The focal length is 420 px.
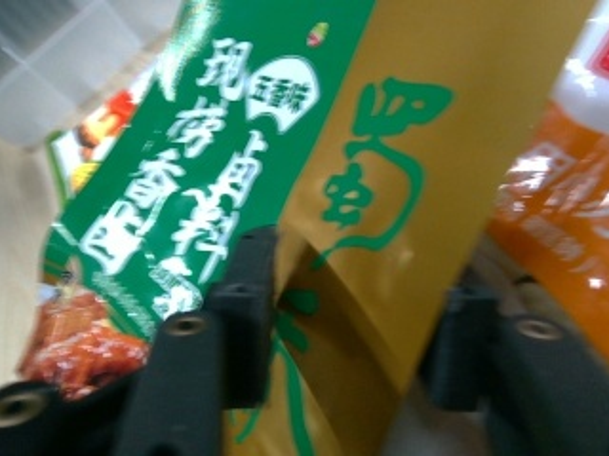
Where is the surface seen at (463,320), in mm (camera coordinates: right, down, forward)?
(27, 16, 70)

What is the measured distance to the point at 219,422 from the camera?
0.050 meters

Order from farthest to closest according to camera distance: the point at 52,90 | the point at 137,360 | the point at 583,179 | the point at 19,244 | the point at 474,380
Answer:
the point at 52,90 → the point at 19,244 → the point at 137,360 → the point at 583,179 → the point at 474,380

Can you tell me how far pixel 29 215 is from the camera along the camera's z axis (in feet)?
0.930

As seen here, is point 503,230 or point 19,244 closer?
point 503,230

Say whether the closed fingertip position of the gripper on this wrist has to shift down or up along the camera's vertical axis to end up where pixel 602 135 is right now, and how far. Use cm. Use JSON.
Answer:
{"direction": "up", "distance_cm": 2.9}

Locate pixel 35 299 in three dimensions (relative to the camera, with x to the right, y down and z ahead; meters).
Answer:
(-0.151, 0.040, 0.228)

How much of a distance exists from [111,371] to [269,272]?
0.088 metres

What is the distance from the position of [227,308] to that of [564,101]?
0.105m

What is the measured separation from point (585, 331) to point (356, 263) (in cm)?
4.5

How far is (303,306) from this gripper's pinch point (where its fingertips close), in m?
0.031

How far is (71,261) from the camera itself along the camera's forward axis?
157 millimetres

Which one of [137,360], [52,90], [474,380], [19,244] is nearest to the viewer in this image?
[474,380]

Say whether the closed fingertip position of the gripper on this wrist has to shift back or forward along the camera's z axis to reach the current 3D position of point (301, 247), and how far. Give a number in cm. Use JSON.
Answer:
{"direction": "back", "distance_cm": 2.5}

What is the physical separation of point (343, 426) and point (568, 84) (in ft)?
0.353

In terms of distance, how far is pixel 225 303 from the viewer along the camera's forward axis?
0.072 metres

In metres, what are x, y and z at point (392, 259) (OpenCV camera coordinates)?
(0.017, 0.006, 0.078)

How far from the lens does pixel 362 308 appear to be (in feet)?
0.257

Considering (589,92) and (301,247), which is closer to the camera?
(301,247)

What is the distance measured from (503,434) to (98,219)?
0.149 m

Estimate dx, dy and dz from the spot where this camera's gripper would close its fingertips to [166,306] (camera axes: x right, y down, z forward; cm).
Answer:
(-4.9, 1.8, 1.3)

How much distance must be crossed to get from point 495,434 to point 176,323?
5.6 centimetres

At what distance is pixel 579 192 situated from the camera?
9.3 centimetres

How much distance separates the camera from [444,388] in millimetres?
73

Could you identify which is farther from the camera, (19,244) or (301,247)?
(19,244)

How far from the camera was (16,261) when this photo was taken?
10.15 inches

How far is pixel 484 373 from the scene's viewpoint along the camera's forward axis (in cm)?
7.0
